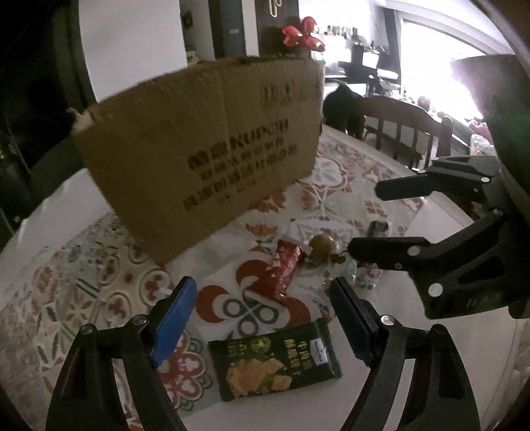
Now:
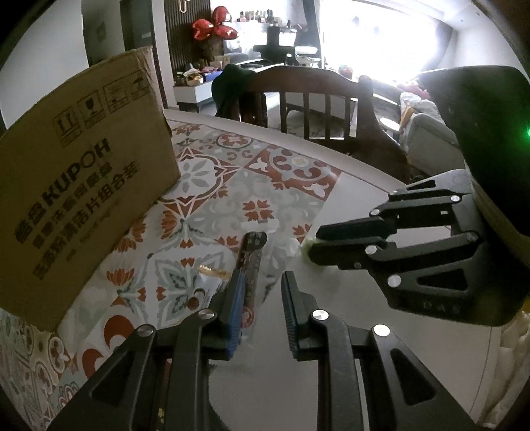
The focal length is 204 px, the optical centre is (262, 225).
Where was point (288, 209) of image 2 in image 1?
[394, 213]
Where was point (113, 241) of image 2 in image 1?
[254, 202]
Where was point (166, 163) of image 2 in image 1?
[311, 155]
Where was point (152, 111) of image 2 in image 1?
[317, 113]
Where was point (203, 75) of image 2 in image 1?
hidden
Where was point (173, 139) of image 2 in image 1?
hidden
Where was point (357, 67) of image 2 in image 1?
[434, 100]
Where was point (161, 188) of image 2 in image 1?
[300, 173]
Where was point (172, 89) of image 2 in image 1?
hidden
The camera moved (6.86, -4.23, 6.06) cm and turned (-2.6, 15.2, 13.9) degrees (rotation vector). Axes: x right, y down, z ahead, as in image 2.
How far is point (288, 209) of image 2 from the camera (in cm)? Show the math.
Same point in image 1: (394, 213)
Lens distortion: too large to triangulate
Depth ≈ 18.7 cm
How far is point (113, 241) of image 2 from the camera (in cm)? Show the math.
Same point in image 1: (254, 202)
Lens distortion: too large to triangulate
Depth ≈ 15.5 cm
